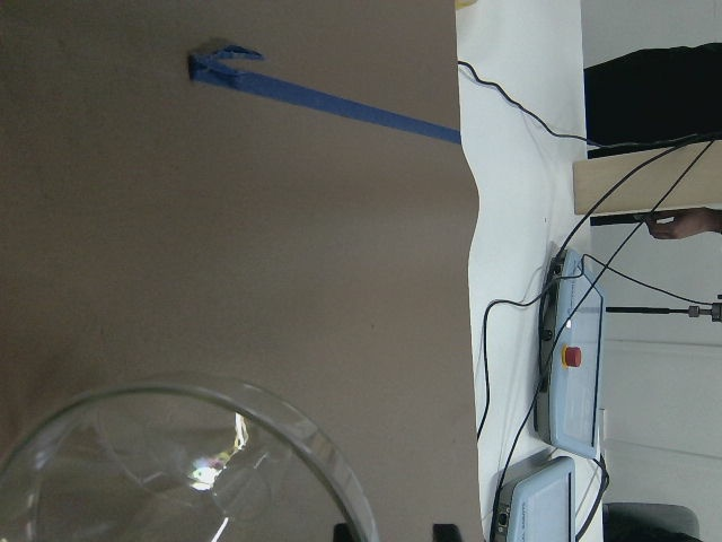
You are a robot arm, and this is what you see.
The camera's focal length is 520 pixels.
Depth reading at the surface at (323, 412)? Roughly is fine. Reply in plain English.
Relative to the camera, the surface at (323, 412) sits at a depth of 27 centimeters.

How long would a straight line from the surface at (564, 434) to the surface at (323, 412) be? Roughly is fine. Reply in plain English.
The surface at (564, 434) and the surface at (323, 412) are 61 centimeters apart.

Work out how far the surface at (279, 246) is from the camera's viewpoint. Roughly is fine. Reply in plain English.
The camera sees the surface at (279, 246) at a depth of 25 centimeters.

